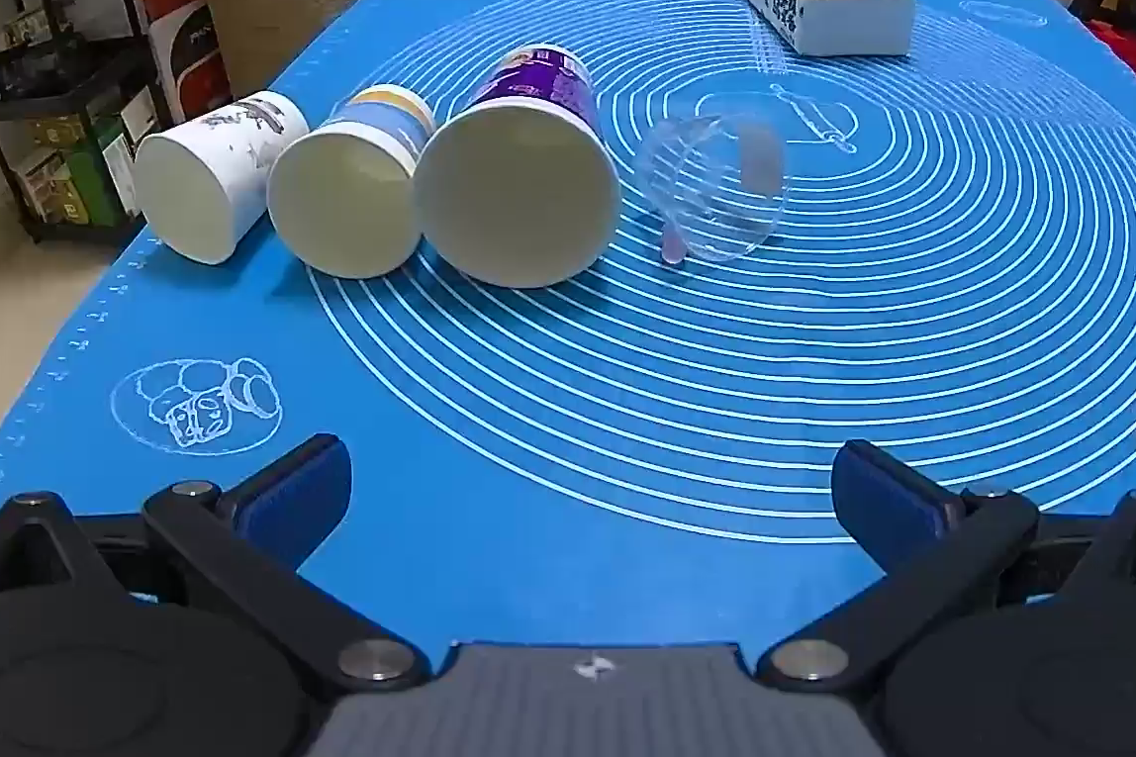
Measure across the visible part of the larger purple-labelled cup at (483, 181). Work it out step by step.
Actual span ≈ 7.8 cm
Opposite edges: (415, 201), (605, 147)
Apparent span = √((605 − 415)² + (201 − 147)²) = 198 px
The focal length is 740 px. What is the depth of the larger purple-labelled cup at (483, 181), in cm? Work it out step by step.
Distance = focal length × actual span / apparent span = 740 × 7.8 / 198 = 29.2 cm
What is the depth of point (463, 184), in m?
0.283
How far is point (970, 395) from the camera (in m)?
0.256
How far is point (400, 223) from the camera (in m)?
0.299
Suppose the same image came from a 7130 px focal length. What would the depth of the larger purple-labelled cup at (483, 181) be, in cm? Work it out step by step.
Distance = focal length × actual span / apparent span = 7130 × 7.8 / 198 = 280.9 cm
